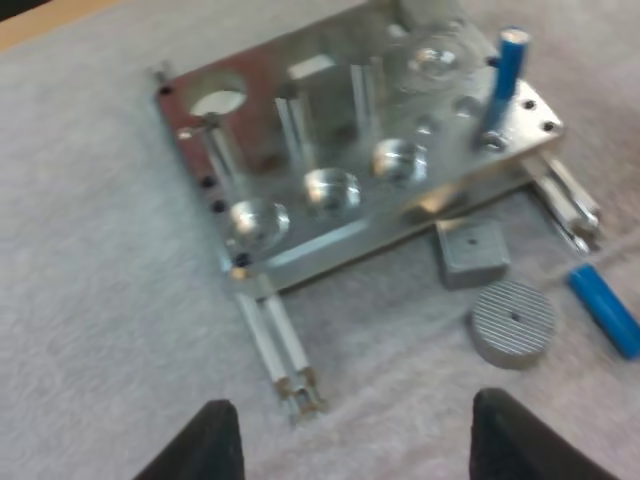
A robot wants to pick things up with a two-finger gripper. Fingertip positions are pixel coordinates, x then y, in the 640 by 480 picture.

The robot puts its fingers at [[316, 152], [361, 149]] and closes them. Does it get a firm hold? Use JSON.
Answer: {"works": false, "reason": "misses"}

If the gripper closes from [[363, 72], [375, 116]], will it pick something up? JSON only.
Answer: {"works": true}

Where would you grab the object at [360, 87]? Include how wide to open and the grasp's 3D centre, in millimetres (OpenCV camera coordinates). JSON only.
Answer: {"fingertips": [[346, 95], [389, 93]], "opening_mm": 29, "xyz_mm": [24, -108, 419]}

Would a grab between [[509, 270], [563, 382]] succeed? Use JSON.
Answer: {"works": false, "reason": "blocked"}

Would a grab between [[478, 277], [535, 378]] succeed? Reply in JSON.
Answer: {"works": false, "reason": "blocked"}

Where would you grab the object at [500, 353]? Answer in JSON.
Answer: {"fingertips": [[455, 309], [565, 353]]}

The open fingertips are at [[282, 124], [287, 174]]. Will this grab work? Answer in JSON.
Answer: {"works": false, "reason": "misses"}

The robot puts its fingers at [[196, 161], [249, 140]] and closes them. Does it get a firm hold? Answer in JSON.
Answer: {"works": true}

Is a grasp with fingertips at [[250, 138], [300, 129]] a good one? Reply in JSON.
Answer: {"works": false, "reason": "finger_hits_object"}

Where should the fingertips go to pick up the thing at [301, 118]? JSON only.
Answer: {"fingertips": [[270, 146], [320, 99]]}

